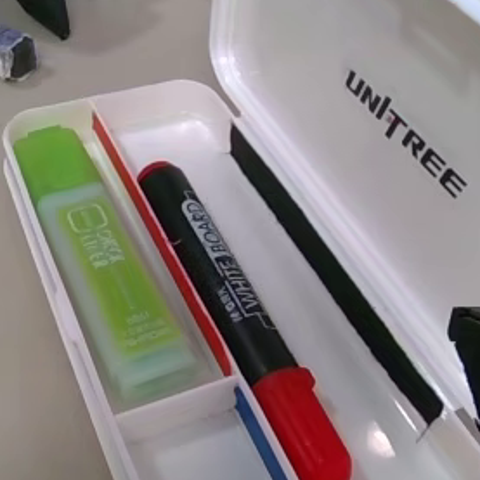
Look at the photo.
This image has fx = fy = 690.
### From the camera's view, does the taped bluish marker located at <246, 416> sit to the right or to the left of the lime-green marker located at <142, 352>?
right

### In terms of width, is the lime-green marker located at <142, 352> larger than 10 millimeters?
yes

